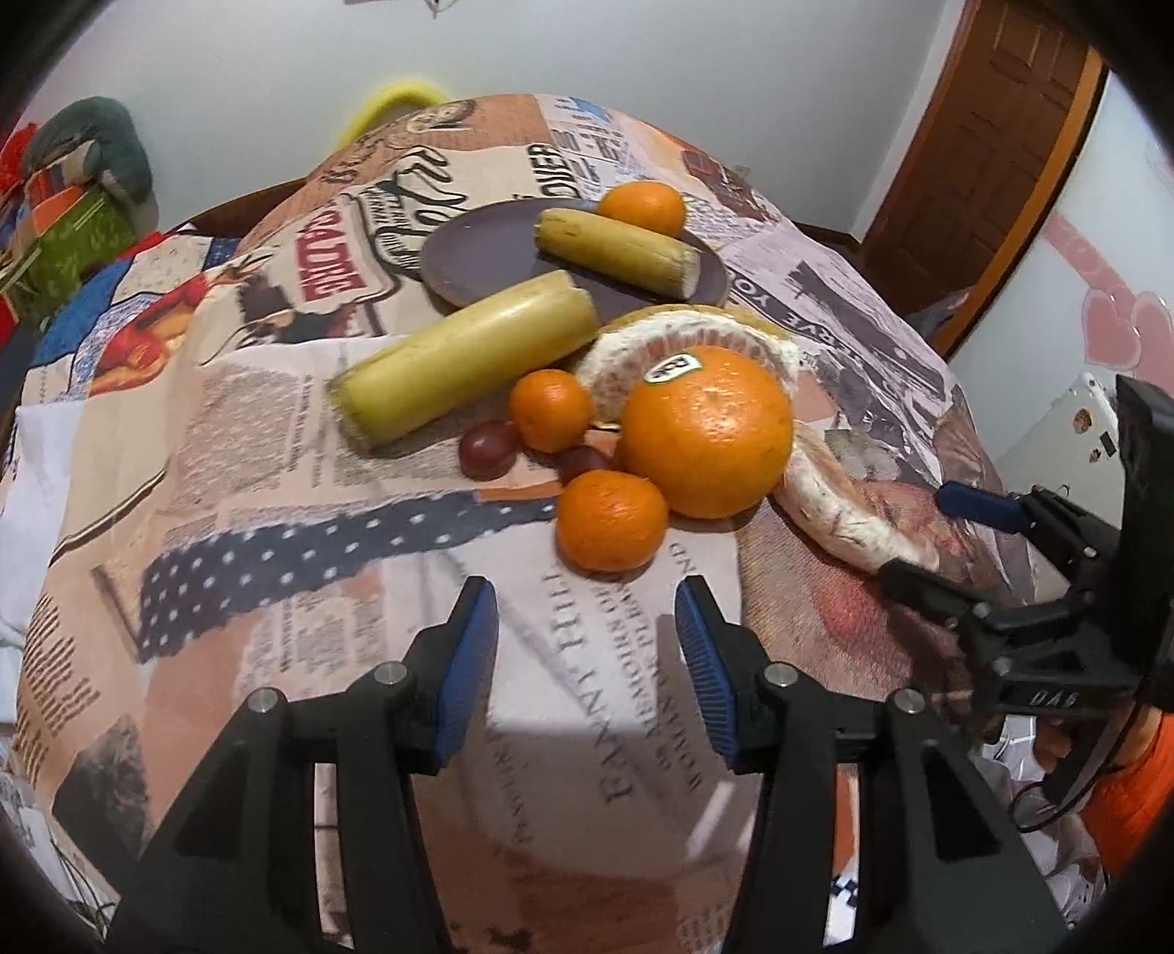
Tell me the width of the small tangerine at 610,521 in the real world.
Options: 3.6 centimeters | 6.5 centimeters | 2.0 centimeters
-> 3.6 centimeters
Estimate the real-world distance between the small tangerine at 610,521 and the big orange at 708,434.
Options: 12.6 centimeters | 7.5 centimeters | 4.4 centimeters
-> 4.4 centimeters
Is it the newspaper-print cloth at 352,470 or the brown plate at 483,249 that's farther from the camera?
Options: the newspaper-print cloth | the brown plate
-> the brown plate
